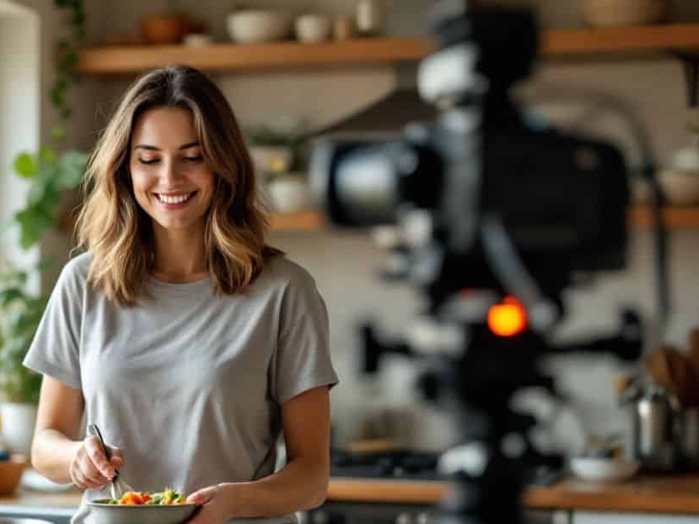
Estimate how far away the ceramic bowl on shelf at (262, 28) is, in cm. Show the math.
Opposite edges: (226, 25), (290, 25)
Real span ≈ 17.9 cm
Apparent span = 290 - 226 = 64 px
Focal length ≈ 1390 px
Depth = focal length × real span / apparent span = 1390 × 17.9 / 64 = 388.8 cm
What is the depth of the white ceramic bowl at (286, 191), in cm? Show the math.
Opposite edges: (267, 192), (310, 192)
Real span ≈ 12.2 cm
Apparent span = 310 - 267 = 43 px
Depth = focal length × real span / apparent span = 1390 × 12.2 / 43 = 394.4 cm
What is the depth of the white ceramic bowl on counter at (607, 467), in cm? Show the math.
Opposite edges: (569, 467), (637, 470)
Real span ≈ 17.0 cm
Apparent span = √((637 - 569)² + (470 - 467)²) = 68 px
Depth = focal length × real span / apparent span = 1390 × 17.0 / 68 = 347.5 cm
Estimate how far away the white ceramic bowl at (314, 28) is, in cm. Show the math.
Opposite edges: (294, 28), (331, 28)
Real span ≈ 10.2 cm
Apparent span = 331 - 294 = 37 px
Depth = focal length × real span / apparent span = 1390 × 10.2 / 37 = 383.2 cm
